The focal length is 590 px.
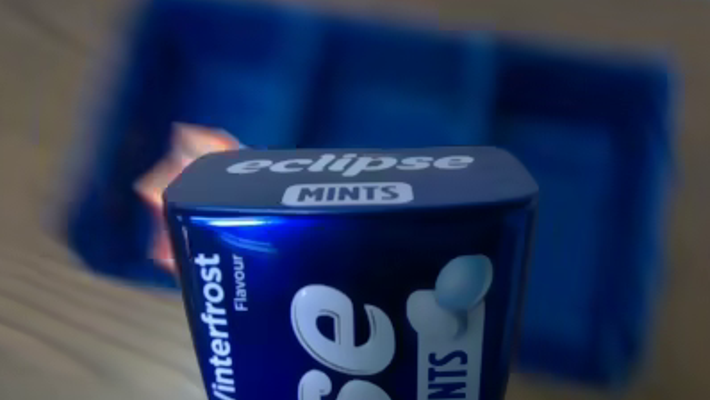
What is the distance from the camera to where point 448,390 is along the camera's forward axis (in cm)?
6.1

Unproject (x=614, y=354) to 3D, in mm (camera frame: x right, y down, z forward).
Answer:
(132, 78, 286)

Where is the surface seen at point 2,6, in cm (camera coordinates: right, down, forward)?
(-26.0, -14.2, 45.2)

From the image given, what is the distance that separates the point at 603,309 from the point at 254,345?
292mm

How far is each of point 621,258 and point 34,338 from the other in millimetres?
353

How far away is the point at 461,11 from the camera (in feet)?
1.36

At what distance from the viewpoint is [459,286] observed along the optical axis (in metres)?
0.06

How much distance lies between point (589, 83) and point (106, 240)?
0.28m

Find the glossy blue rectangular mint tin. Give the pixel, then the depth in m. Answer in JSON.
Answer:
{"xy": [345, 345], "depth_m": 0.060}

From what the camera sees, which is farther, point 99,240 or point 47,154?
point 47,154

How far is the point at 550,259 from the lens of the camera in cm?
34.9

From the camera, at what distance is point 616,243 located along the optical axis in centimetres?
30.8

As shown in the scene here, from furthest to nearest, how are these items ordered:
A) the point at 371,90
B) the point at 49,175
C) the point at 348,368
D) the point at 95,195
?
the point at 49,175, the point at 371,90, the point at 95,195, the point at 348,368

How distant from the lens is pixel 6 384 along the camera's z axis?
0.36 meters

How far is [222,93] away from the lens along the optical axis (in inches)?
15.09

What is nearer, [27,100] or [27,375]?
[27,375]

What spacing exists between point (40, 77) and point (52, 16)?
49 mm

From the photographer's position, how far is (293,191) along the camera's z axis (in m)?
0.06
